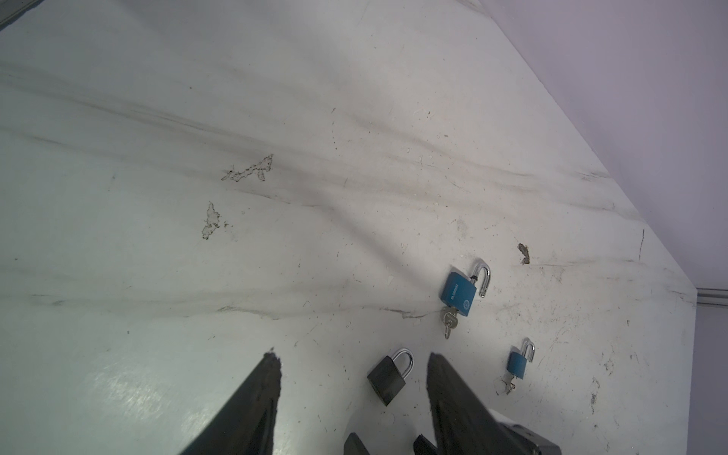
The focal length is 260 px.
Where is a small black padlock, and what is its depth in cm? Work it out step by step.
Position in the image: (385, 378)
Endpoints: (375, 392), (412, 352)
Span in the image = sqrt((412 - 375)^2 + (392 - 352)^2) = 54 px
Actual span ≈ 5.6 cm
Depth = focal length * actual span / span in the image = 260 * 5.6 / 54 = 27.0 cm
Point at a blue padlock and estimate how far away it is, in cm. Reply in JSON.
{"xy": [458, 292], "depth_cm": 29.4}
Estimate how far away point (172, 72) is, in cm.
21.4
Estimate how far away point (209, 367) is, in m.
0.201
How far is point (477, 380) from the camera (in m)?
0.309
